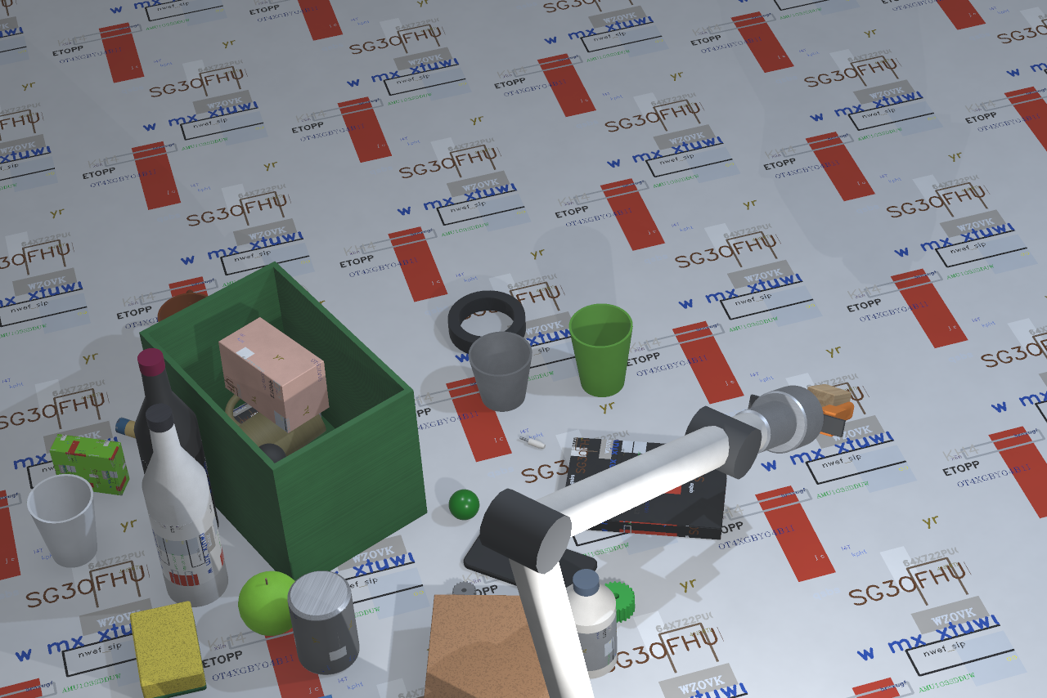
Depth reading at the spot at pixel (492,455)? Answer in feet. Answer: 9.6
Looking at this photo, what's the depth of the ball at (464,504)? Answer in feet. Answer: 9.3
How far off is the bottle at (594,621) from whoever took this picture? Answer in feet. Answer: 8.5
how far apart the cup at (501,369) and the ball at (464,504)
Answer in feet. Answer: 0.8
